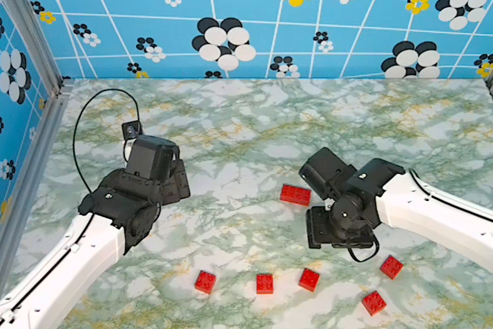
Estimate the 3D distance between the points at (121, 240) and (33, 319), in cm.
13.8
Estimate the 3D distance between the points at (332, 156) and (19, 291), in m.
0.455
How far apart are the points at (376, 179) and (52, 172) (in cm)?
75.7
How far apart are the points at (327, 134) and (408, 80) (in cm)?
30.2
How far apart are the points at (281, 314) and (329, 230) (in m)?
0.208
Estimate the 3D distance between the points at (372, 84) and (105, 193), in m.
0.836
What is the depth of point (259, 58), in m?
1.219
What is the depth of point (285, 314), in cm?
85.7
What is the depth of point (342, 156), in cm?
108.0
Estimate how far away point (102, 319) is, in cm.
84.9
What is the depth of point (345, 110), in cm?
117.4
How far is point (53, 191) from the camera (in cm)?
102.4
